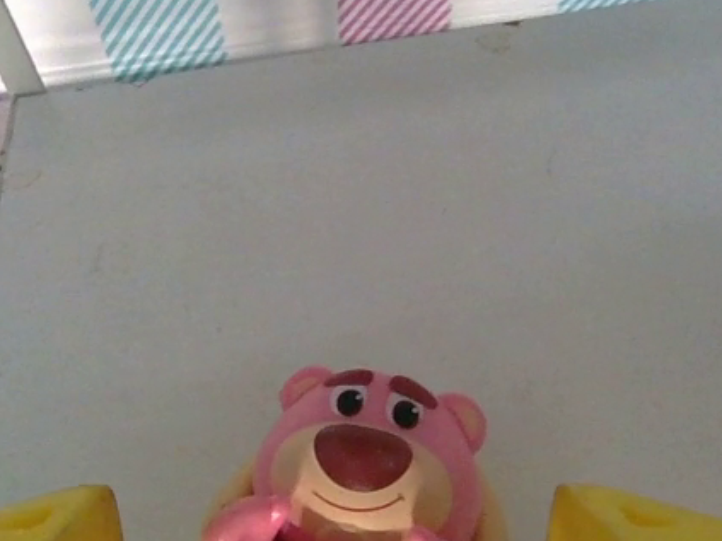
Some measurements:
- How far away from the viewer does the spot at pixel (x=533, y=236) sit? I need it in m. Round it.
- around 0.17 meters
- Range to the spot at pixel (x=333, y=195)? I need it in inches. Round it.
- around 7 inches
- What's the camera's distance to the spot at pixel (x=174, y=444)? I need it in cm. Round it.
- around 14 centimeters
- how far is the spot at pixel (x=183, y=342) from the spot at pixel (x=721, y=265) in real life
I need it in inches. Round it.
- around 5 inches
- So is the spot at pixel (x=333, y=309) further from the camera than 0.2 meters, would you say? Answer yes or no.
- no
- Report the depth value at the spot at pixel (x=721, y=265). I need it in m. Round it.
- around 0.17 meters
